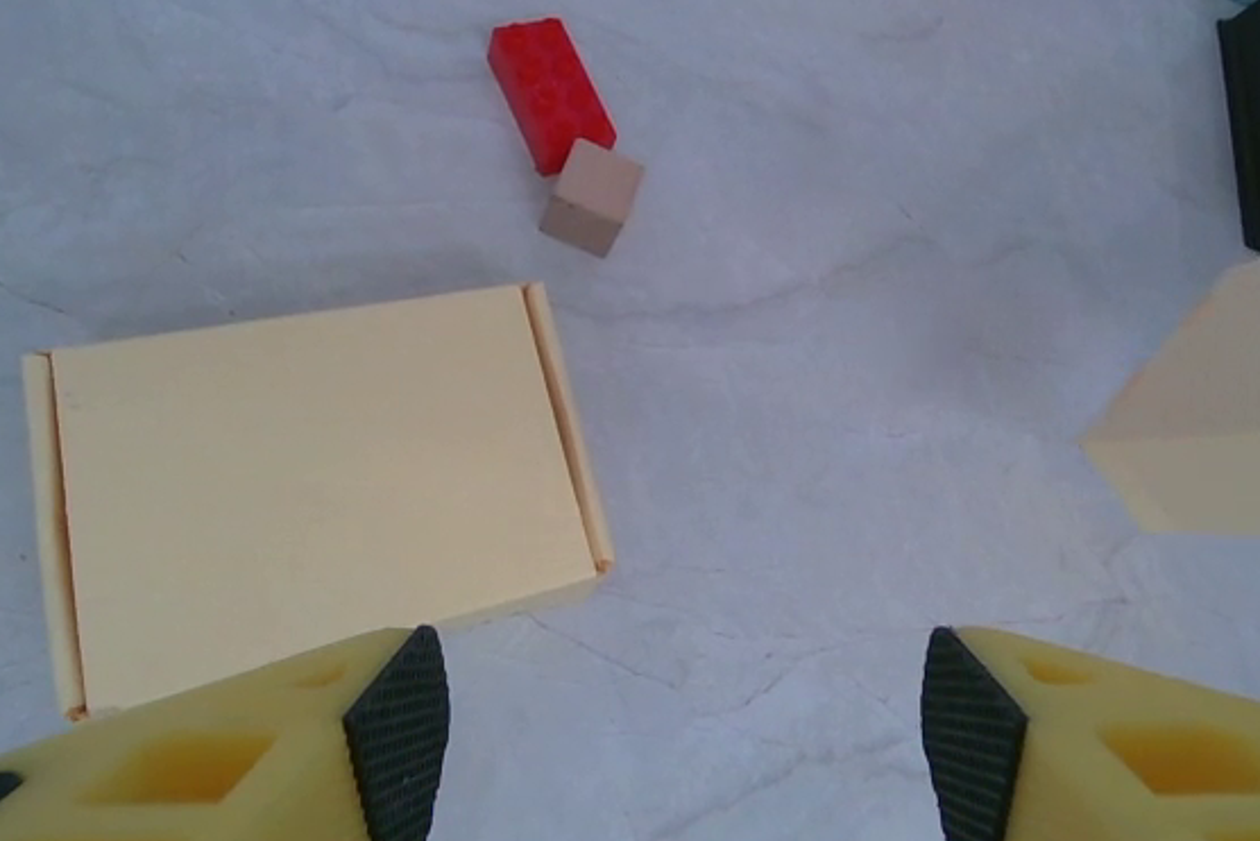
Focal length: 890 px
need width of the wooden cube at (x=594, y=189)
In inches, please.
1.2
How far are the block at (x=535, y=62) and the wooden cube at (x=594, y=189) from each other, in inches?
2.6
will need to grip the block at (x=535, y=62), how wide is it
In inches, please.
1.4
How far does the box at (x=264, y=493) lie from the point of view of this shot, in inches?
10.1
What distance is the wooden cube at (x=594, y=189) from the camera at, in inches?
13.6
